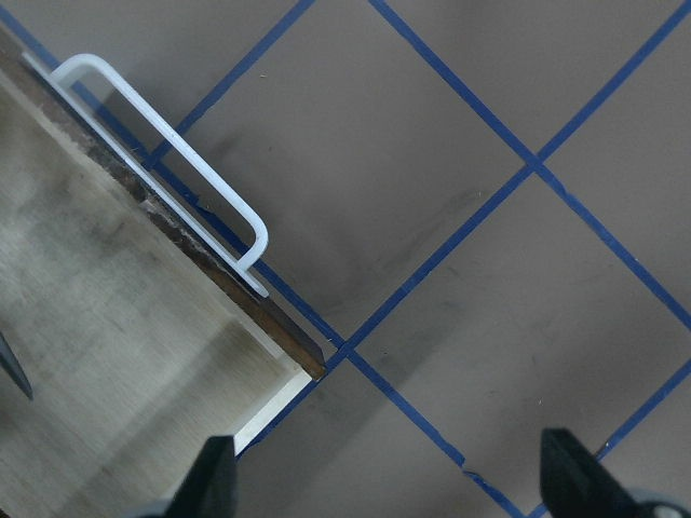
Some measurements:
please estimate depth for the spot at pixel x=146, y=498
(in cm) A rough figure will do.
Around 34 cm.
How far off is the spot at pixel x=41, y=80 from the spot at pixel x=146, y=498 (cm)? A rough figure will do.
Around 27 cm.
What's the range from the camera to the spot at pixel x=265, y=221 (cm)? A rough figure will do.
Around 45 cm.
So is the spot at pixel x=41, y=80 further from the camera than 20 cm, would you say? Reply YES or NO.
YES.
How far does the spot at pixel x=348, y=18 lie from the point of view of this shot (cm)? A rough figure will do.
Around 44 cm.
